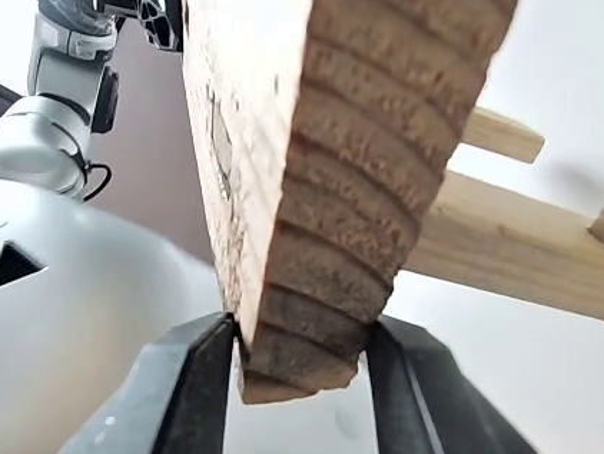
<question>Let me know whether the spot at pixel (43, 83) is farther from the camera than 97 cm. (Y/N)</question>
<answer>N</answer>
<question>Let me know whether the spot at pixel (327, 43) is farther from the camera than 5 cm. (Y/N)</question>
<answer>Y</answer>
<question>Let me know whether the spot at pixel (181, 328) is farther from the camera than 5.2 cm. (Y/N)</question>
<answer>Y</answer>
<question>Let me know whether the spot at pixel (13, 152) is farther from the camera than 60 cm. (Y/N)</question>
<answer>N</answer>
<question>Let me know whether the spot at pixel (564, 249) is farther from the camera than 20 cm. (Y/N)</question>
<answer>N</answer>
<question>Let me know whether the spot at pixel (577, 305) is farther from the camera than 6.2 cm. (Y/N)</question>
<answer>Y</answer>
